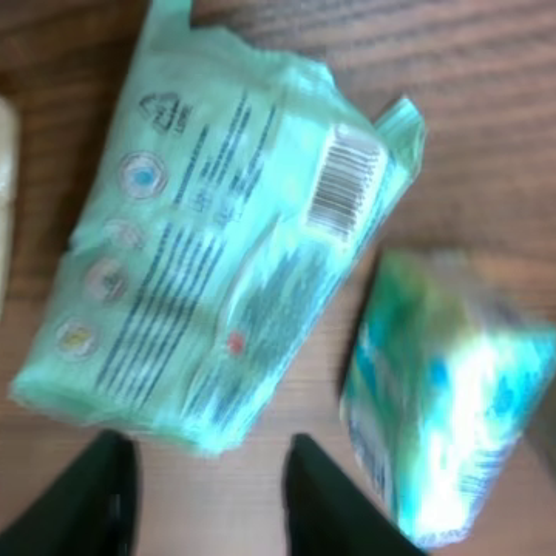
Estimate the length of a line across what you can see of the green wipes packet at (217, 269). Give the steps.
Real size ~ 12.1 cm
Opposite edges: (157, 434), (296, 56)
Size in the image = sqrt((296 - 157)**2 + (434 - 56)**2) = 403 px
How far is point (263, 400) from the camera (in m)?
0.162
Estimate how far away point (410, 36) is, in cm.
13.1
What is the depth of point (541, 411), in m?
0.169
